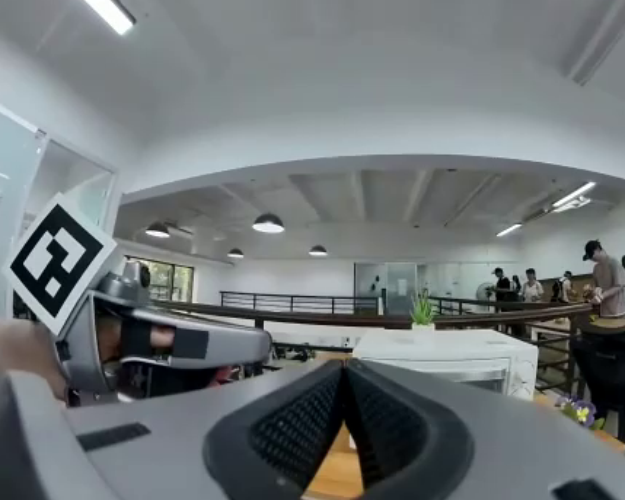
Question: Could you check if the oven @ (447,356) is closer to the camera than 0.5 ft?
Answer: No.

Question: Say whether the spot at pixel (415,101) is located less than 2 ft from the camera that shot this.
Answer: No.

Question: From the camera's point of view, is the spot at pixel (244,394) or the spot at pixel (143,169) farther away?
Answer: The spot at pixel (143,169).

